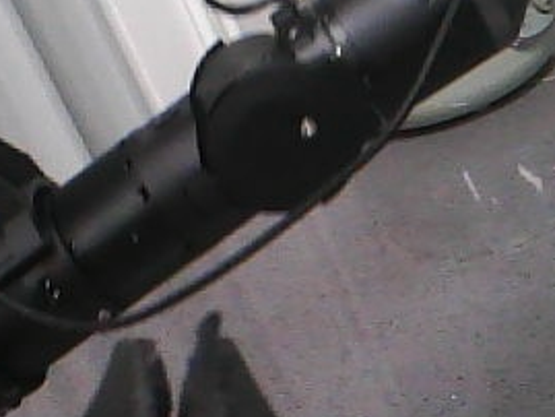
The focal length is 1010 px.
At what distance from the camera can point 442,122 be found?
1040 mm

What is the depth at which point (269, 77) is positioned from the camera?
0.366m

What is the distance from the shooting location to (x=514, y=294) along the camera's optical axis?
74.6cm

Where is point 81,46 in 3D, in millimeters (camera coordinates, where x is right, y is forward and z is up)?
(-207, 1048, 171)

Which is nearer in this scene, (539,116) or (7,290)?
(7,290)

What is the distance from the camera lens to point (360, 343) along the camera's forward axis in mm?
769

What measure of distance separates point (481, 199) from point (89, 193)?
1.796 feet

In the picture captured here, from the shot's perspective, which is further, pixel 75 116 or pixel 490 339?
pixel 75 116

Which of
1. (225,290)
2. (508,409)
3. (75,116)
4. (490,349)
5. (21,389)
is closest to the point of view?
(21,389)

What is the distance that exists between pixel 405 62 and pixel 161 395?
28.4cm

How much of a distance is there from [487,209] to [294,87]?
0.522 meters

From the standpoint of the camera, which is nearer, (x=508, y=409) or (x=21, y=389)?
(x=21, y=389)

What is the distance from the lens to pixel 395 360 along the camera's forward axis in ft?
2.412

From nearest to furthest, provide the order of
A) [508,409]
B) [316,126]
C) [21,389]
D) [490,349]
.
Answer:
[316,126]
[21,389]
[508,409]
[490,349]

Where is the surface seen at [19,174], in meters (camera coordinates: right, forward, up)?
(-0.105, 0.403, 0.013)

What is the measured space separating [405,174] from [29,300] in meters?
0.626

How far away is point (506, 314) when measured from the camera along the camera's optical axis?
2.401 ft

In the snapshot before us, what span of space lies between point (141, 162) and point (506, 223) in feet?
1.645

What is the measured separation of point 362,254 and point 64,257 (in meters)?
0.515

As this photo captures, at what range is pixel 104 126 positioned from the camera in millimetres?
1073

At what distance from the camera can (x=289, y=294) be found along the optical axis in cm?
86.8

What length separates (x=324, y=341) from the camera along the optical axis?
2.589 ft

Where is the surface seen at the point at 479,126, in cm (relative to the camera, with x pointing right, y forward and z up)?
(19.5, 100.4, 8.0)
